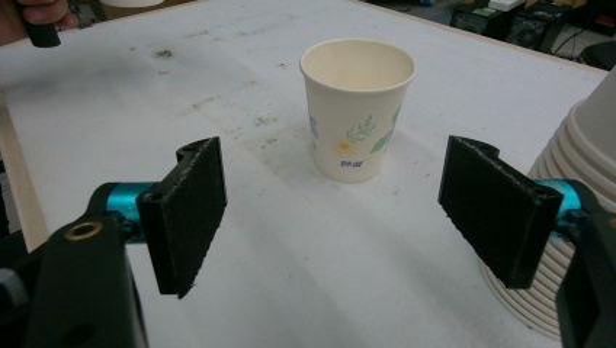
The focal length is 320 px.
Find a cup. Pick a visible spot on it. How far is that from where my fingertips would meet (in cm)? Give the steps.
Where the fingertips would meet: at (332, 192), depth ≈ 11.2 cm
Cup: at (358, 70), depth ≈ 22.7 cm
Forward = object depth - fingertip depth = 22.7 - 11.2 = 11.5 cm
Right of the fingertips ≈ 2.7 cm
Down from the fingertips ≈ -8.1 cm
Total distance = √(forward² + right² + down²) = √(11.5² + 2.7² + (-8.1)²) = 14.3 cm
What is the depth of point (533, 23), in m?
1.395
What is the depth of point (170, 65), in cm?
37.3
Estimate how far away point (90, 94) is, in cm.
32.7
